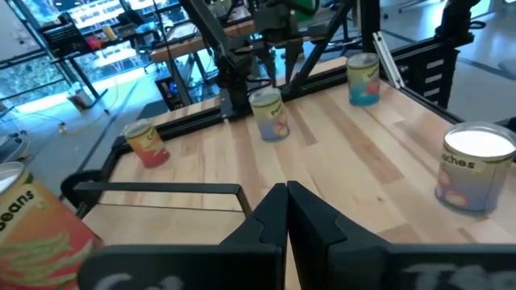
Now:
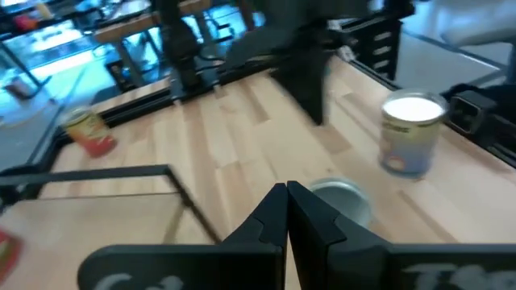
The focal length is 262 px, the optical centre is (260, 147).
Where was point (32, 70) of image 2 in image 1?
[93, 83]
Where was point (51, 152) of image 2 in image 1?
[111, 160]
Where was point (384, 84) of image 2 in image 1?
[439, 114]
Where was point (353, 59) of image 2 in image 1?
[403, 86]
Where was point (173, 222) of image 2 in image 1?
hidden
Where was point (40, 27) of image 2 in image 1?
[105, 47]
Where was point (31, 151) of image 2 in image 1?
[84, 156]
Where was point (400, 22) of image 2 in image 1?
[456, 50]
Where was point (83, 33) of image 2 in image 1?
[138, 52]
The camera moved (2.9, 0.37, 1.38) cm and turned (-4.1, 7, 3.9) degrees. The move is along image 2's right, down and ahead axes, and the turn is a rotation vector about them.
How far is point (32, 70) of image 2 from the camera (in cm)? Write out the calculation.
Same point in image 1: (93, 83)
Lens distortion: small
Corrected for the turn = (93, 83) rotated by (4.1, -7, -3.9) degrees = (35, 70)
Shift in x = 35 - 32 = 3 px, too small to triangulate
Estimated depth: about 369.1 cm
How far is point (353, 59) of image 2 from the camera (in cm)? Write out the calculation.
Same point in image 1: (403, 86)
Lens distortion: small
Corrected for the turn = (403, 86) rotated by (4.1, -7, -3.9) degrees = (361, 62)
Shift in x = 361 - 353 = 8 px, too small to triangulate
Estimated depth: about 62.8 cm
